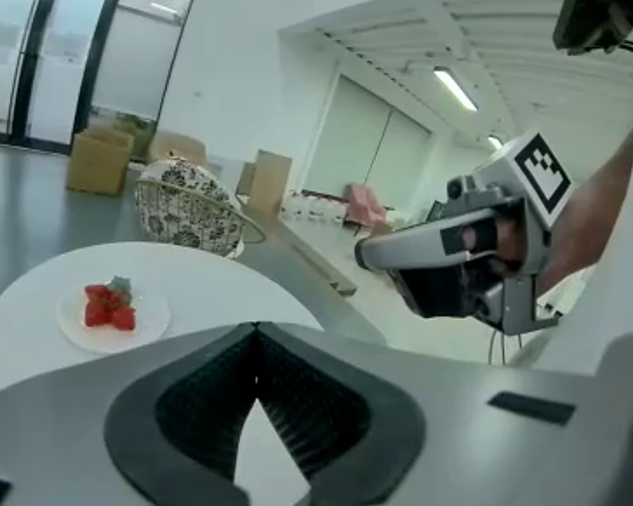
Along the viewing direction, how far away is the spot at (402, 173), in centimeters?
566 cm

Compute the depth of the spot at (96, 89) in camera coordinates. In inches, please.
78 in

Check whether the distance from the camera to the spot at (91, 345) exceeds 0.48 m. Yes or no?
no

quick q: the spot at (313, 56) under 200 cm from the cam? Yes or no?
no

